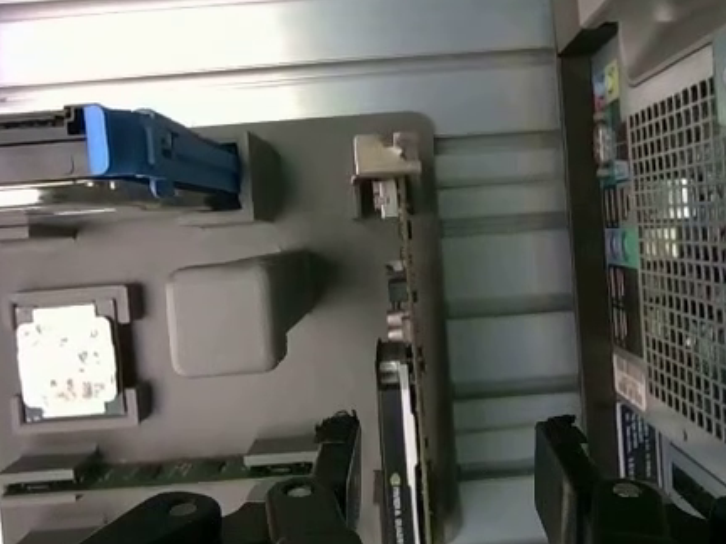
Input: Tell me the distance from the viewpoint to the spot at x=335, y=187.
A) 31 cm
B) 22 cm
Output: A) 31 cm
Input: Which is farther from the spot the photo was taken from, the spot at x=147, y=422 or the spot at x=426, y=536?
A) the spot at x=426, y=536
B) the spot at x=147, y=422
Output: B) the spot at x=147, y=422
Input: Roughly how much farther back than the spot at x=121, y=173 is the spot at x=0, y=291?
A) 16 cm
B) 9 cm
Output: A) 16 cm
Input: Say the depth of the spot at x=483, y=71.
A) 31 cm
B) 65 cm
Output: A) 31 cm
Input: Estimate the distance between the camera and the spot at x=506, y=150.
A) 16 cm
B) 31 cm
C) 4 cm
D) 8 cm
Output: B) 31 cm
